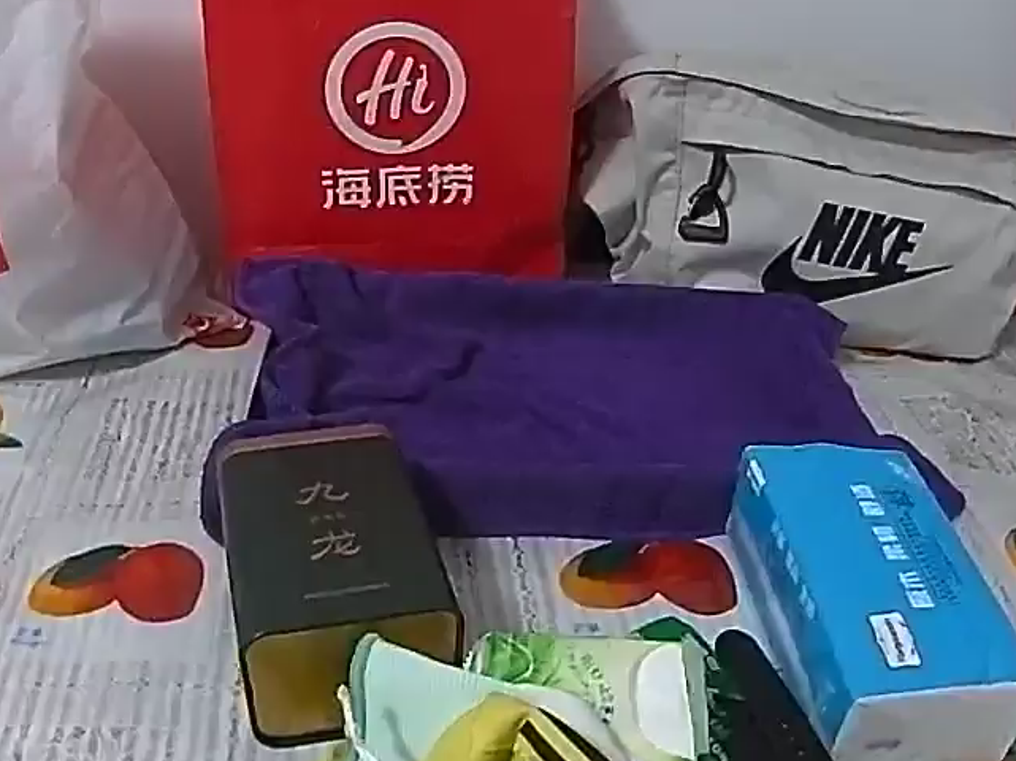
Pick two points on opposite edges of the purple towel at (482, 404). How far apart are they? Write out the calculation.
Real size ≈ 33.8 cm
Edges: (258, 388), (876, 433)
Apparent size = sqrt((876 - 258)^2 + (433 - 388)^2) = 620 px
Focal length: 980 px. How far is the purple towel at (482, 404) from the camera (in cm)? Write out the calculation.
Depth = focal length * real size / apparent size = 980 * 33.8 / 620 = 53.4 cm
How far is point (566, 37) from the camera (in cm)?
55.2
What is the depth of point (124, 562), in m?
0.446
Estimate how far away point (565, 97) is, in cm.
57.5
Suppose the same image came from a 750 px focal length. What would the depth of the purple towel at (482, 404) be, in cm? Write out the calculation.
Depth = focal length * real size / apparent size = 750 * 33.8 / 620 = 40.9 cm
